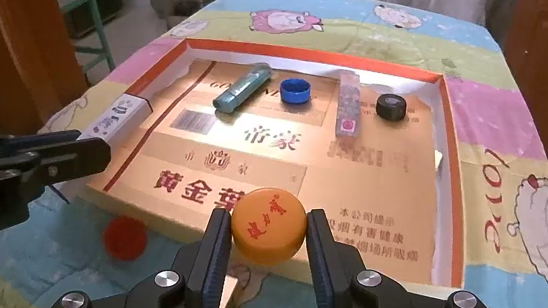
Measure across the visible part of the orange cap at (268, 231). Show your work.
True size ≈ 3.0 cm
Endpoints: (268, 187), (268, 265)
Size in the image = 265 - 187 = 78 px
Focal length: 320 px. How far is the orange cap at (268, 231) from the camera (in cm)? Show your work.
Depth = focal length * true size / size in the image = 320 * 3.0 / 78 = 12.3 cm
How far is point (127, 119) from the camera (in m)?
0.171
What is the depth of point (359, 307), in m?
0.070
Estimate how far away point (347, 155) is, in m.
0.249
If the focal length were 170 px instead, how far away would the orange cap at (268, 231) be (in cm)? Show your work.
Depth = focal length * true size / size in the image = 170 * 3.0 / 78 = 6.5 cm
